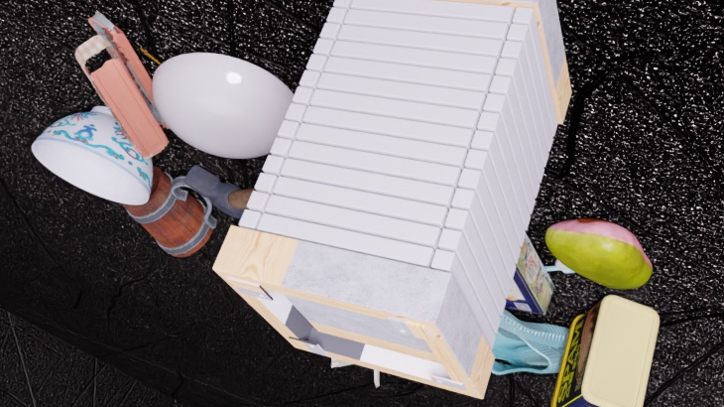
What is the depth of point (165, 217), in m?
1.149
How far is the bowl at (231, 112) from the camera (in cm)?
87.8
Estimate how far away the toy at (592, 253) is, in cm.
87.4
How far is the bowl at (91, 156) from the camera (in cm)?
106.4
